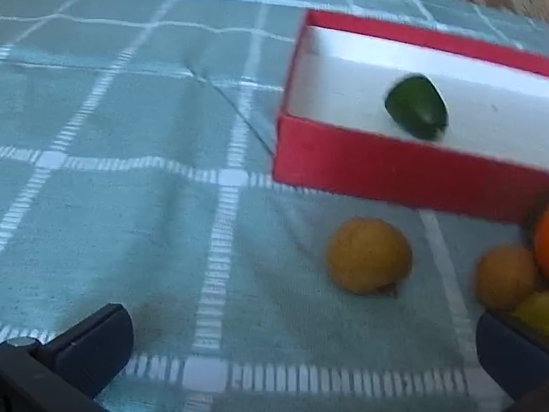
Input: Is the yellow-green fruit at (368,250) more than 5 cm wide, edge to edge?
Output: No
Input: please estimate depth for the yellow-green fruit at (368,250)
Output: 17.6 cm
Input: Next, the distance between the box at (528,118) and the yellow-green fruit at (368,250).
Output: 22.7 cm
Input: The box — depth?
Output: 34.5 cm
